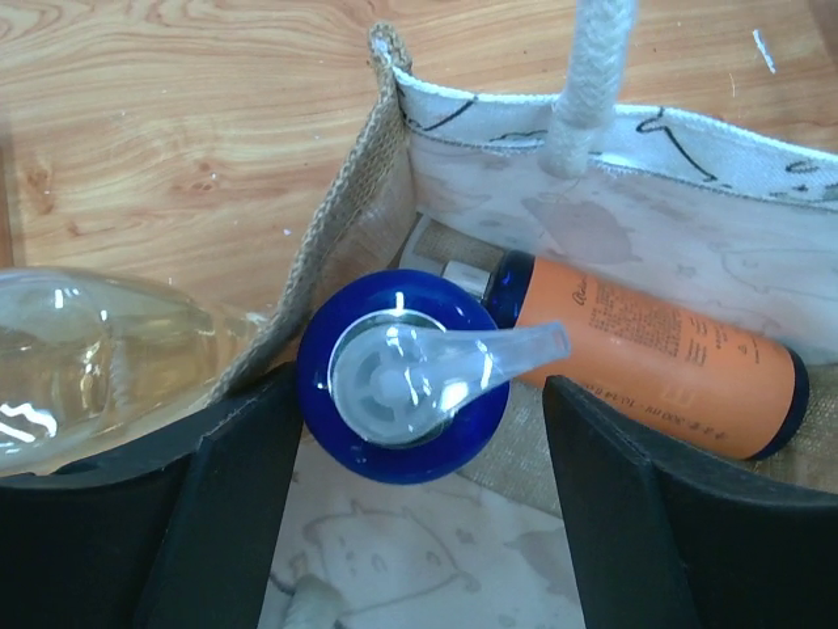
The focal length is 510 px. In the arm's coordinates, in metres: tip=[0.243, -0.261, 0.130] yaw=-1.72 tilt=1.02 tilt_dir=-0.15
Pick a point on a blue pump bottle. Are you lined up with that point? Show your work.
Blue pump bottle: pixel (400, 380)
Going straight down, the gripper lands at: (424, 382)
Error right in the picture ~ -0.004 m
Error up in the picture ~ -0.001 m
Picture right, in the arm's axes = (cos(yaw), sin(yaw)) = (cos(-1.72), sin(-1.72)) = (-0.149, -0.989)
Picture up, in the arm's axes = (-sin(yaw), cos(yaw)) = (0.989, -0.149)
Move = error right * picture right + error up * picture up = -0.004 * (-0.149, -0.989) + (-0.001) * (0.989, -0.149) = (0.000, 0.004) m
Goal = tip + move = (0.243, -0.261) + (0.000, 0.004) = (0.243, -0.257) m
Distance to move = sqrt(0.000**2 + 0.004**2) = 0.004 m
Lined up (within 0.02 m)? 0.004 < 0.02, so yes
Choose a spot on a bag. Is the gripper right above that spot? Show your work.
Bag: pixel (681, 144)
Going straight down, the gripper lands at: (424, 382)
Error right in the picture ~ 0.067 m
Error up in the picture ~ 0.063 m
Picture right, in the arm's axes = (cos(yaw), sin(yaw)) = (cos(-1.72), sin(-1.72)) = (-0.149, -0.989)
Picture up, in the arm's axes = (-sin(yaw), cos(yaw)) = (0.989, -0.149)
Move = error right * picture right + error up * picture up = 0.067 * (-0.149, -0.989) + 0.063 * (0.989, -0.149) = (0.052, -0.076) m
Goal = tip + move = (0.243, -0.261) + (0.052, -0.076) = (0.295, -0.337) m
Distance to move = sqrt(0.052**2 + (-0.076)**2) = 0.092 m
Lined up (within 0.02 m)? 0.092 >= 0.02, so no
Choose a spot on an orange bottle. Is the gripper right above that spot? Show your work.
Orange bottle: pixel (655, 362)
Going straight down, the gripper lands at: (424, 382)
Error right in the picture ~ 0.093 m
Error up in the picture ~ 0.011 m
Picture right, in the arm's axes = (cos(yaw), sin(yaw)) = (cos(-1.72), sin(-1.72)) = (-0.149, -0.989)
Picture up, in the arm's axes = (-sin(yaw), cos(yaw)) = (0.989, -0.149)
Move = error right * picture right + error up * picture up = 0.093 * (-0.149, -0.989) + 0.011 * (0.989, -0.149) = (-0.003, -0.094) m
Goal = tip + move = (0.243, -0.261) + (-0.003, -0.094) = (0.240, -0.355) m
Distance to move = sqrt((-0.003)**2 + (-0.094)**2) = 0.094 m
Lined up (within 0.02 m)? 0.094 >= 0.02, so no
